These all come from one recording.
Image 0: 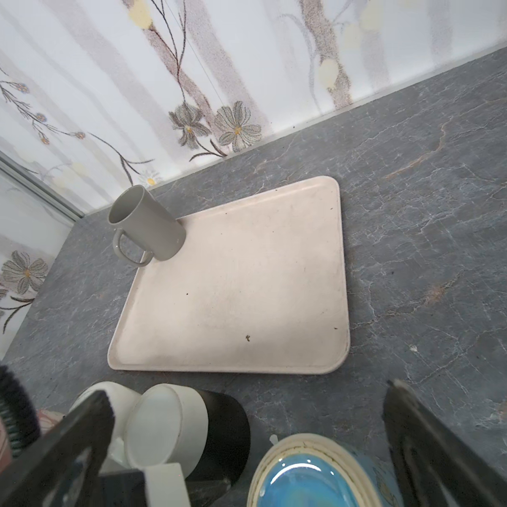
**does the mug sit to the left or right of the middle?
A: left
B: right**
A

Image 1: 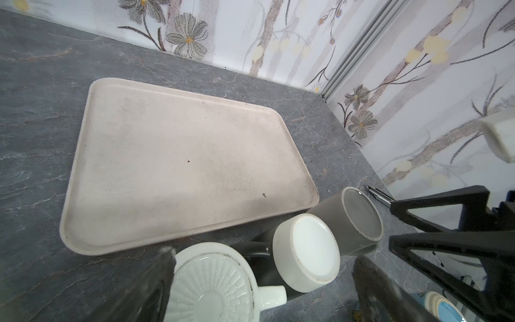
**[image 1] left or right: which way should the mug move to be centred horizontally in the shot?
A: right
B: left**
B

